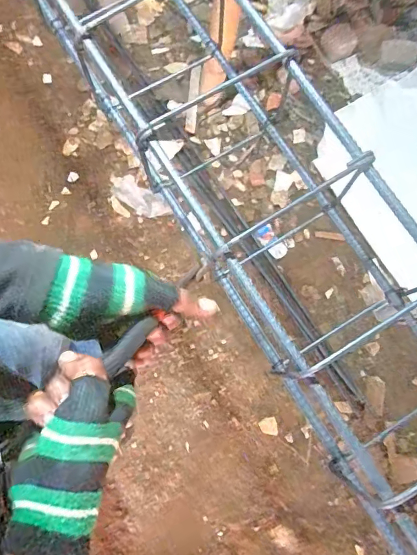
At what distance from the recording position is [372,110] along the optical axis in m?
1.50

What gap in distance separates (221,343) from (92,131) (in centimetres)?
83.0

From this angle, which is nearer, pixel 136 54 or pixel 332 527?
pixel 332 527

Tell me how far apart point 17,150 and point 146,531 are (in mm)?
1248

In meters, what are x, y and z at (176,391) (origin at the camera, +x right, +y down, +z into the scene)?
(-0.095, 0.336, 1.269)

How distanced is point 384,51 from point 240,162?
718 mm

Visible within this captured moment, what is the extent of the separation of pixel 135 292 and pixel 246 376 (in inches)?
37.98

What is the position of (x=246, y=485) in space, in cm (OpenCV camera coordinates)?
(10.7, 59.1, 122.1)

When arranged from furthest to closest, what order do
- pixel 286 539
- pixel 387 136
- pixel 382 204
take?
pixel 387 136 > pixel 382 204 > pixel 286 539

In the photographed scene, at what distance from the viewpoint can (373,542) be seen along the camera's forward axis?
1.25 meters

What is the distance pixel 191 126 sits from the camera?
57.42 inches

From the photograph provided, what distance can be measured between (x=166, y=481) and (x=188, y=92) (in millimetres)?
1211

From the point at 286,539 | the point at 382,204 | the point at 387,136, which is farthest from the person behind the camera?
the point at 387,136

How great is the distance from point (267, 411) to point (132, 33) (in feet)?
4.56

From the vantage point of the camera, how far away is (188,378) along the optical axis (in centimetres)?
127.9

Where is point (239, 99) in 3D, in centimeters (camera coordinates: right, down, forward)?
(10.8, -62.9, 152.3)

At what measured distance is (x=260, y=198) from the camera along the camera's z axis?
145.6 cm

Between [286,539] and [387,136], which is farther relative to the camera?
[387,136]

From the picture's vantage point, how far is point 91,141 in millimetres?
1448

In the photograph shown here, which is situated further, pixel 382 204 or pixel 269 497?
pixel 382 204

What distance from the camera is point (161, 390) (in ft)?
4.16

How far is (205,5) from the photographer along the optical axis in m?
1.64

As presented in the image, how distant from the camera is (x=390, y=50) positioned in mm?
1595
